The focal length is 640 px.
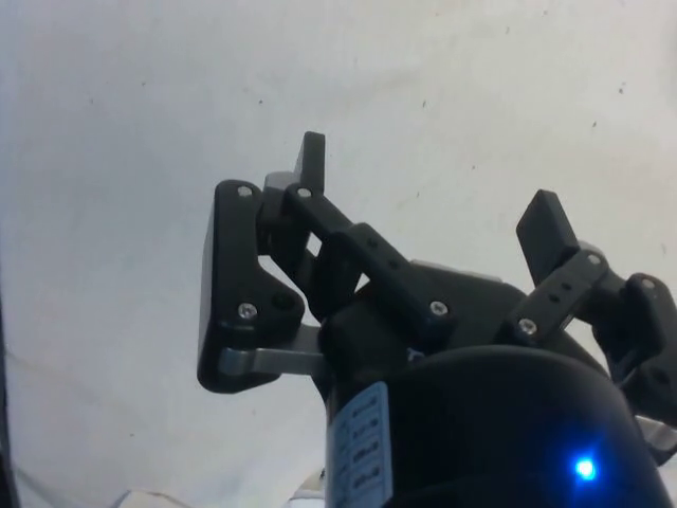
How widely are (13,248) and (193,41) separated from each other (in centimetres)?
23.9

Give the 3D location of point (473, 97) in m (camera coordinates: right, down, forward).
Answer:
(0.094, -0.119, 0.457)

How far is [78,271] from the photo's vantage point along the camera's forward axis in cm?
54.8

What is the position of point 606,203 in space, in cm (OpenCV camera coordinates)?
(21.2, -4.9, 51.7)

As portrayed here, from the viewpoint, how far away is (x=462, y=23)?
0.42 metres

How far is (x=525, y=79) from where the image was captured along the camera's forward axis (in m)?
0.45

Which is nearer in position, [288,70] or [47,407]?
[288,70]

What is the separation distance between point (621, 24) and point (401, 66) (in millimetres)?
146

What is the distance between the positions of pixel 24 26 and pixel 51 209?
14.3 centimetres

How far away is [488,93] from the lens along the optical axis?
455mm

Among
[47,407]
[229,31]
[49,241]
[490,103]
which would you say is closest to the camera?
[229,31]

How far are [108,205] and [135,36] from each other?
14.0 centimetres

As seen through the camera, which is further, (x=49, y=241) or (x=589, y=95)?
(x=49, y=241)

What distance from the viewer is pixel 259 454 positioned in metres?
0.72

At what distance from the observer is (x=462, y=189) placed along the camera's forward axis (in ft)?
1.66

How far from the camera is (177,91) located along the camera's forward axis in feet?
1.47

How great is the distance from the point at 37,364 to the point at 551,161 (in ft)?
1.63

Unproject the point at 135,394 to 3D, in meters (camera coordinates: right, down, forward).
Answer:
(-0.206, 0.129, 0.650)

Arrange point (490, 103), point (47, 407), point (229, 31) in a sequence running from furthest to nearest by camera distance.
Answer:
point (47, 407) > point (490, 103) > point (229, 31)

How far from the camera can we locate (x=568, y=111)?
46.5 centimetres

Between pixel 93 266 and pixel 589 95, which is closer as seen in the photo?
pixel 589 95

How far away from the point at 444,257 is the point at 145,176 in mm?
251

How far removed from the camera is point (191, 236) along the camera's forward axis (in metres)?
0.53
